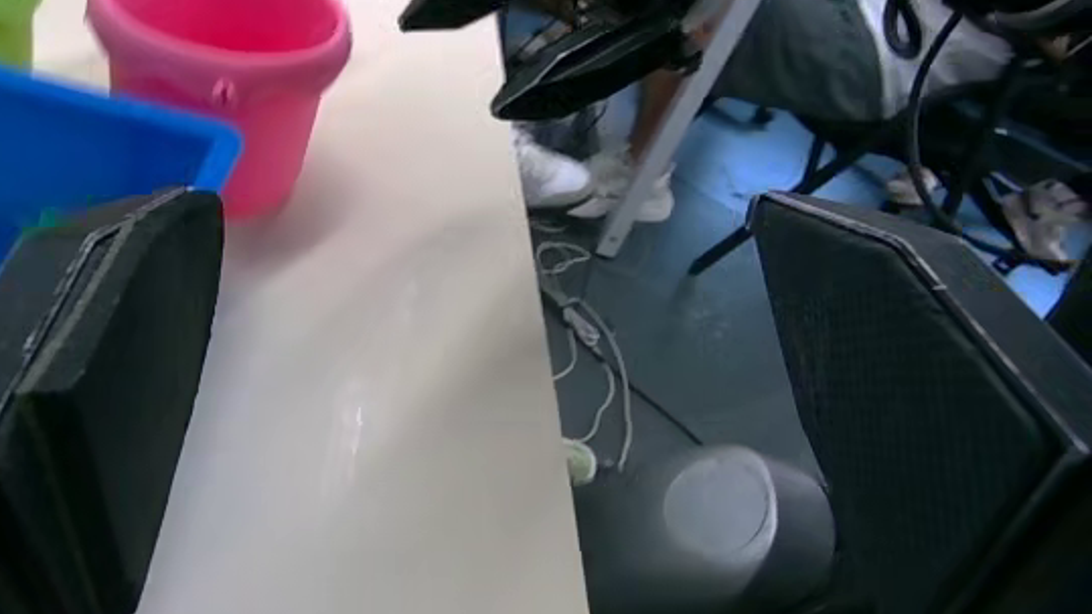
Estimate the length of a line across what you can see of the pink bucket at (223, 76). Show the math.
Real span ≈ 9.3 cm
Edge pixels: (90, 21), (314, 115)
Span in the image = √((314 - 90)² + (115 - 21)²) = 243 px
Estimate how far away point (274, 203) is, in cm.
37.3
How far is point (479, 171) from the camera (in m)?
0.45
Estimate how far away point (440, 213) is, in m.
0.42
